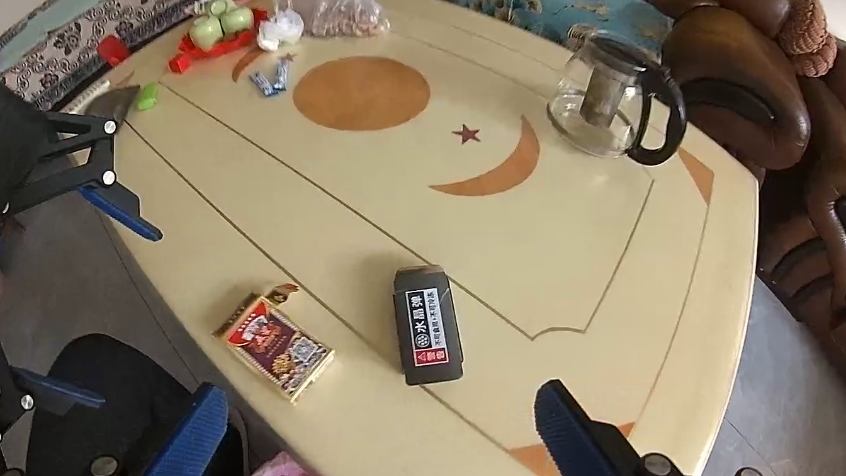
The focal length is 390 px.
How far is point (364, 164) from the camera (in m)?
0.449
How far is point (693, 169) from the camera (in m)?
0.440
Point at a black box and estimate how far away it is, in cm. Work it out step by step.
Position in the image: (424, 307)
Opposite edges: (397, 328), (456, 320)
Size in pixels = √((456 - 397)² + (328 - 320)²) = 60 px
Real size ≈ 5.0 cm
Depth = focal length × real size / size in pixels = 390 × 5.0 / 60 = 32.5 cm
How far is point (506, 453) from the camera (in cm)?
29.4
